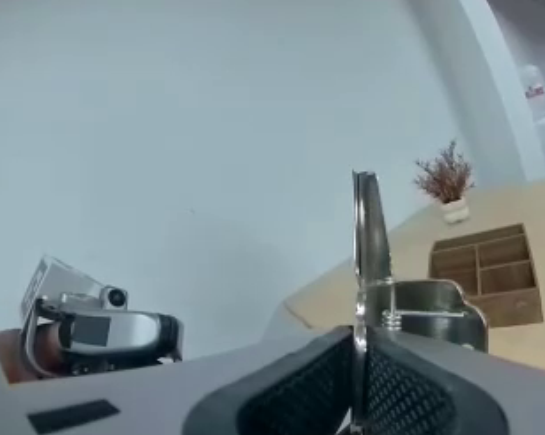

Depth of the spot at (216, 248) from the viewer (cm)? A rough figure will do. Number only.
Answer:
87
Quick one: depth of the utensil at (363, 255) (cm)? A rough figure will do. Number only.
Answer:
12
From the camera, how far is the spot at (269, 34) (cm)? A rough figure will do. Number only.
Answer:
92
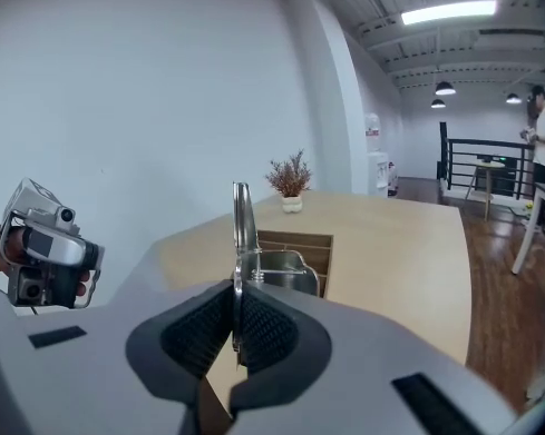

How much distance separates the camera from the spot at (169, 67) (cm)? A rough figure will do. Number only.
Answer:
51
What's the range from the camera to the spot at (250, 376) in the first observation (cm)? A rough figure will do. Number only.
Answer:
8
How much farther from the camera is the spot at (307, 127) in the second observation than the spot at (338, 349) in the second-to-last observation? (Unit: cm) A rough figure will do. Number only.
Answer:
117
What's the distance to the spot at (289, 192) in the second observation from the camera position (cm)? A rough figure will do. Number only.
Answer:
78
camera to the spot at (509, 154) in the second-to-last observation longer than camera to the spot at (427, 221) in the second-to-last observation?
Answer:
yes
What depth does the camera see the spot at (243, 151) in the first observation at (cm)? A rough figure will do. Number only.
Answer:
90
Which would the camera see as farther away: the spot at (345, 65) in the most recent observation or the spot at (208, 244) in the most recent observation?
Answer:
spot at (345, 65) in the most recent observation
